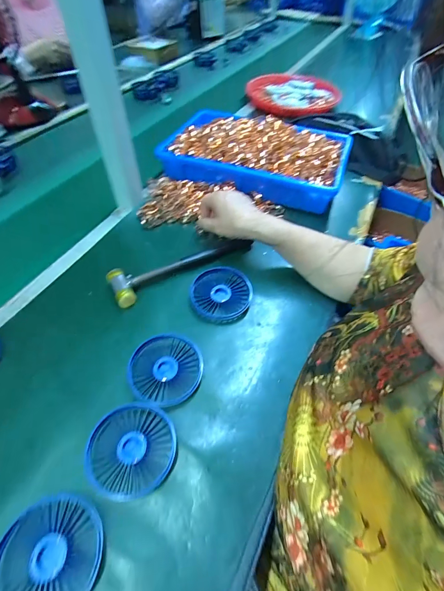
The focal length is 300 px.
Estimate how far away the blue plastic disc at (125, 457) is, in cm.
31.1
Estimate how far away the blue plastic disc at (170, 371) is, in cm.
36.6
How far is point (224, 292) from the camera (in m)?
0.432
